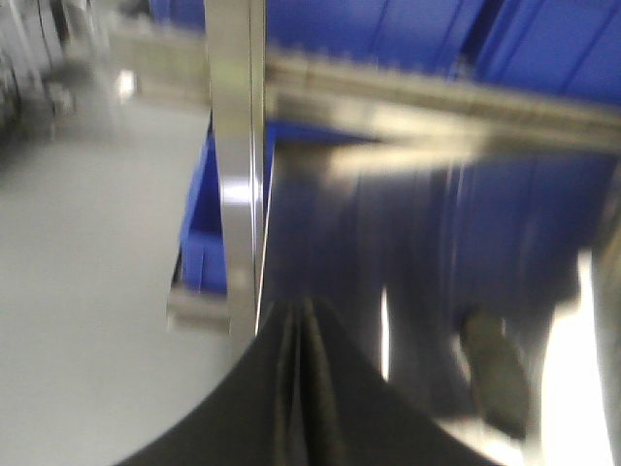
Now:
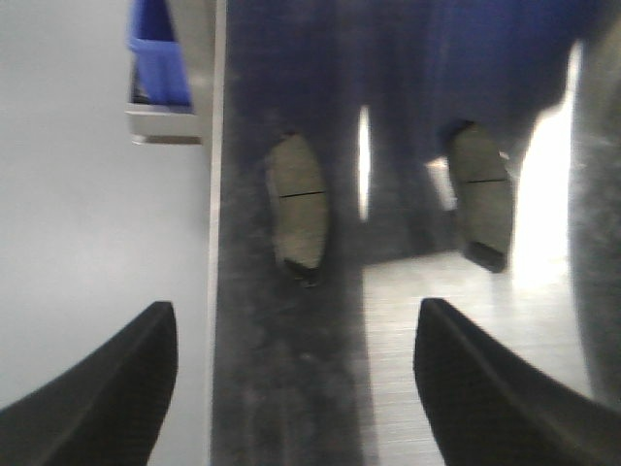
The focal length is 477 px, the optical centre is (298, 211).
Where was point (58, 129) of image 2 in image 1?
[97, 310]
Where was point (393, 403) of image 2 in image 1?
out of view
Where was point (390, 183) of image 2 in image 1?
[410, 356]
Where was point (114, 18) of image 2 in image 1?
[167, 219]
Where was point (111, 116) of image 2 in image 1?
[147, 302]
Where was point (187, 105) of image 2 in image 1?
[225, 292]
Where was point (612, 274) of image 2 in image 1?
out of view
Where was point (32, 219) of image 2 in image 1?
[50, 398]
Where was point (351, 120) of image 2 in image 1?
[376, 302]
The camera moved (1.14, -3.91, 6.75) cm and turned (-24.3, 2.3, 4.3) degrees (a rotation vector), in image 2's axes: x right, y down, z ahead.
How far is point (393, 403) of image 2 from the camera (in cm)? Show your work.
Same point in image 1: out of view, so can't triangulate
Depth by eye ≈ 27.3 cm
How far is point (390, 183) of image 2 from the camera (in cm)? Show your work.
Same point in image 1: (410, 356)
Lens distortion: small
With the camera's turn undone = (410, 356) rotated by (24.3, -2.3, -4.3) degrees = (389, 141)
Parallax in y = 141 − 183 = -42 px
Pixels from centre = 141 − 211 = -70 px
Depth = (focal length × move down − pixels from centre × move ahead) ÷ parallax = (477 × (-3.91) − (-70) × 6.75) ÷ (-42) = (-1865.07 − (-472.5)) ÷ (-42) = -1392.57 ÷ (-42) = 33.2 cm
